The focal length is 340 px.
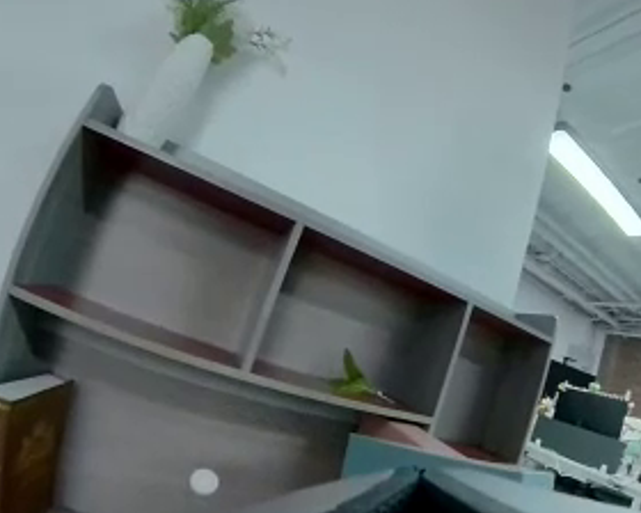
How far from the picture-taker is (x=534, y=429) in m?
2.193

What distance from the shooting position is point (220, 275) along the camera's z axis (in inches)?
22.05

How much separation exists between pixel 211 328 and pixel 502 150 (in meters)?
0.756

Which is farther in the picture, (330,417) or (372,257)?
(330,417)

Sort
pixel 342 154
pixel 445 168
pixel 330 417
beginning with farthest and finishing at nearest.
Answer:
pixel 445 168 → pixel 342 154 → pixel 330 417

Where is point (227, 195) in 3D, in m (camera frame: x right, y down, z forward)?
(-0.125, -0.081, 0.473)

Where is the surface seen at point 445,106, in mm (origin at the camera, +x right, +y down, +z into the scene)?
(267, -349, 722)

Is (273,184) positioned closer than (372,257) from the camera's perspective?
No

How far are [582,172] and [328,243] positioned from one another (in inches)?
73.87

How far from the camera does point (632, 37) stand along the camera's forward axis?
1.123 meters

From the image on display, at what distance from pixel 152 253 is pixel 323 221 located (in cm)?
27.7

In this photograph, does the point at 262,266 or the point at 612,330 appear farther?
the point at 612,330

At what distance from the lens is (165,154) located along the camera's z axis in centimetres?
42.6

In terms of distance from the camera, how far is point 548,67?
861 millimetres

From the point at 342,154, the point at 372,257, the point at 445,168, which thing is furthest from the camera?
the point at 445,168

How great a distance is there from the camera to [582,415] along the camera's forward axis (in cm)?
187.6

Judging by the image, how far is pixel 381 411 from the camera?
0.470m

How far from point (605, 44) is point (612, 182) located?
2.560ft

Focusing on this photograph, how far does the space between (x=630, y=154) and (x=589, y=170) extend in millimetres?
656

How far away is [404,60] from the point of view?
0.701 metres

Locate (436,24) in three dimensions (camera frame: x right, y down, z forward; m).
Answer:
(0.250, -0.579, 0.738)

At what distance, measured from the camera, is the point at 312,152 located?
628 millimetres

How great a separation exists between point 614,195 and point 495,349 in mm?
1726
